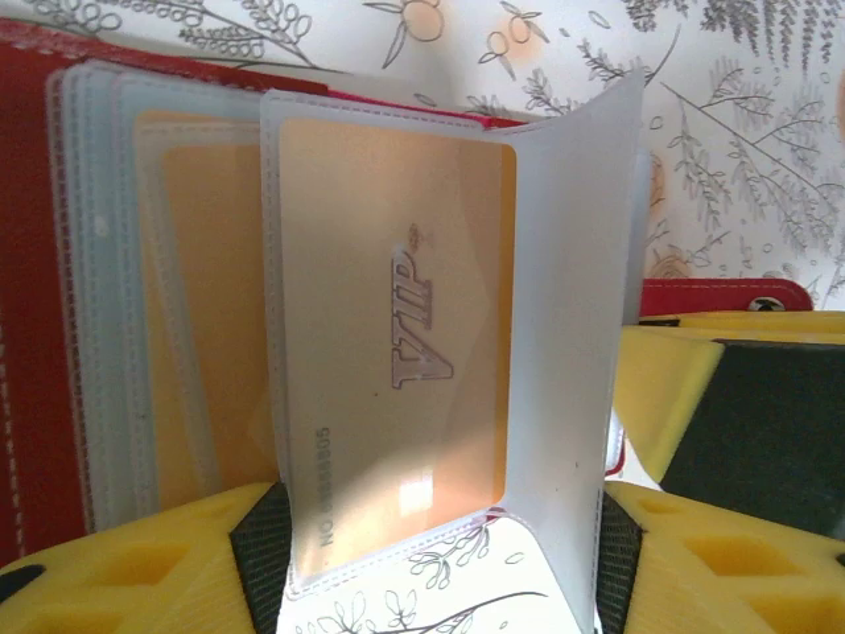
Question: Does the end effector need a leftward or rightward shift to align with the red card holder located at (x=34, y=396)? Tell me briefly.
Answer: I'd say left.

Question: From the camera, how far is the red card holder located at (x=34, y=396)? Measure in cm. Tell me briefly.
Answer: That's 7.6 cm.

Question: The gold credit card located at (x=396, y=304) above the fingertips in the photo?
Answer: Yes.

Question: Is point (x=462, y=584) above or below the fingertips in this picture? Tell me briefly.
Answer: Point (x=462, y=584) appears below the fingertips in the picture.

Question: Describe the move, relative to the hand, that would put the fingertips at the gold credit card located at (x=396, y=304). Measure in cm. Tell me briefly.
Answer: Head 0.8 cm left, 3.2 cm up and 1.9 cm forward.

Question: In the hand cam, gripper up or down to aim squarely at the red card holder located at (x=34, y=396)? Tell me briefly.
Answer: I'd say up.

